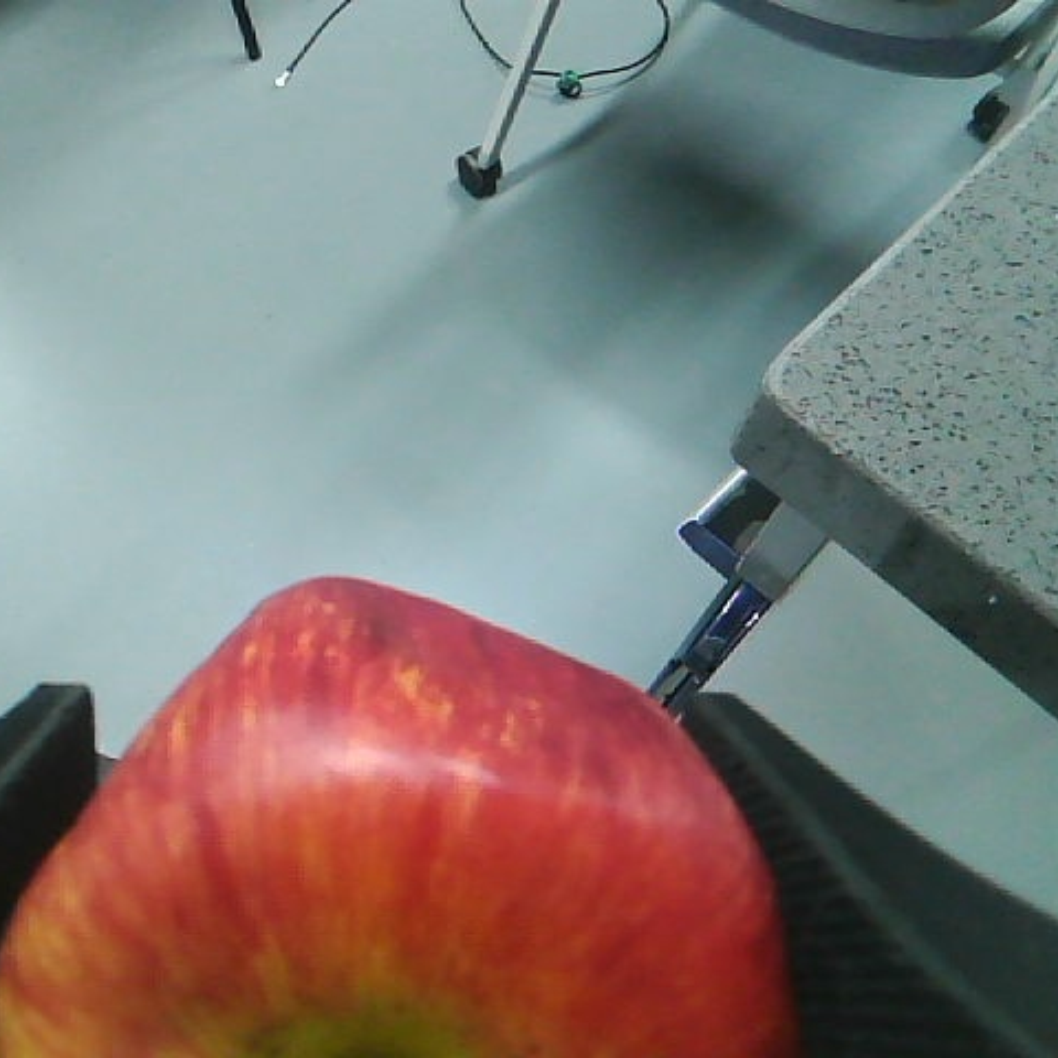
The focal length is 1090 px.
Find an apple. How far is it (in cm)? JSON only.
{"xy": [402, 832], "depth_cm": 8.2}
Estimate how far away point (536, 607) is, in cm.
116.7
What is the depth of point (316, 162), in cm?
146.9
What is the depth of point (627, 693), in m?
0.107
